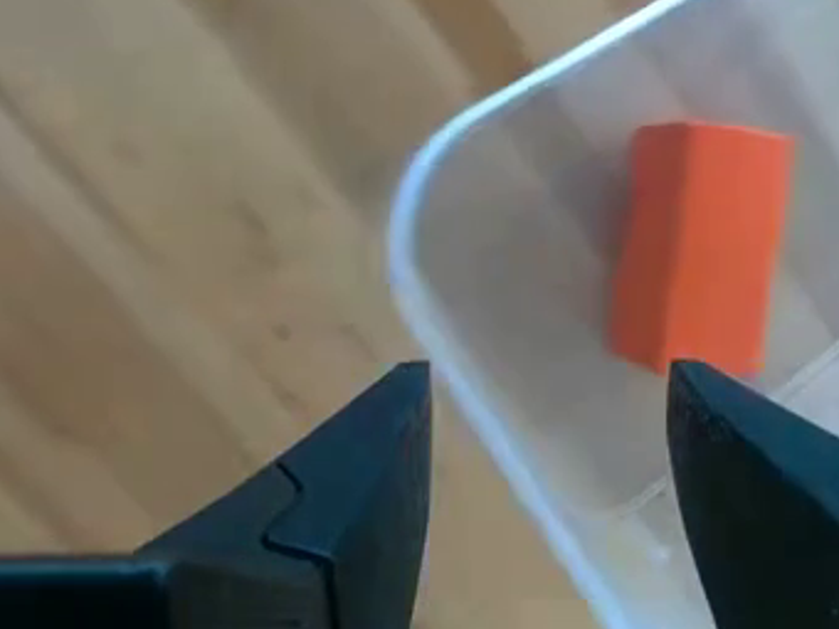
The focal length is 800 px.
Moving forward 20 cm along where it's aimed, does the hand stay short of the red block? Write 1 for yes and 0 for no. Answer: 0
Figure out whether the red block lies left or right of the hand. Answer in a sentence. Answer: To center on the red block, the arm must translate right.
